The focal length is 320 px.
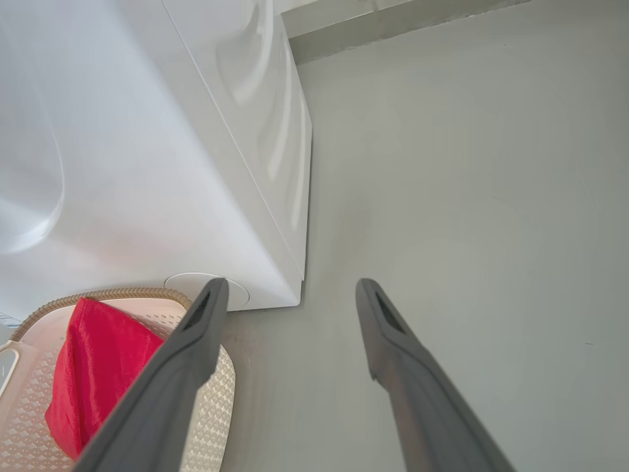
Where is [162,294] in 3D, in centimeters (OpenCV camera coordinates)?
(-18.1, 6.9, 36.2)

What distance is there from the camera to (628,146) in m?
0.522

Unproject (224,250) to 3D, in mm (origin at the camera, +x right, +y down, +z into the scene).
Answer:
(-97, 16, 335)

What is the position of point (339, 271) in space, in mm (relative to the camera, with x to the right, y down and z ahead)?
(37, 55, 500)

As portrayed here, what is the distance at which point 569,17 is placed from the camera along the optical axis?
0.781 metres

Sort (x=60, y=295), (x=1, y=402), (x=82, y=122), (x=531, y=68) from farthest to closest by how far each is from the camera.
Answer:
(x=531, y=68) → (x=60, y=295) → (x=1, y=402) → (x=82, y=122)

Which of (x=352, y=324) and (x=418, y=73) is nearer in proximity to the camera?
(x=352, y=324)

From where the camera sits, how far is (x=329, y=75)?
0.884 m

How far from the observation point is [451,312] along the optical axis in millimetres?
425

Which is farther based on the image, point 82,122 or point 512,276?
point 512,276

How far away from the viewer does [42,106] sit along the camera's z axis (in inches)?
8.14

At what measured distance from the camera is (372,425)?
0.361 metres

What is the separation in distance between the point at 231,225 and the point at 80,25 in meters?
0.176

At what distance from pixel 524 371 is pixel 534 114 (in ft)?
1.526

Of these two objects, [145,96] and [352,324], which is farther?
[352,324]

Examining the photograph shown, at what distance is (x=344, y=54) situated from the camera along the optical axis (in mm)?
937

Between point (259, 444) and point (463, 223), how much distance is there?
41.9cm

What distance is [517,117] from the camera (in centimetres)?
61.9

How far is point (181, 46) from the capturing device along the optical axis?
229 mm

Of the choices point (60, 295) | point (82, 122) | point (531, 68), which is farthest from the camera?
point (531, 68)

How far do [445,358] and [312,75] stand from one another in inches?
31.23

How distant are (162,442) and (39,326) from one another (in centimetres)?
49.4

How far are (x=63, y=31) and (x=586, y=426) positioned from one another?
537mm
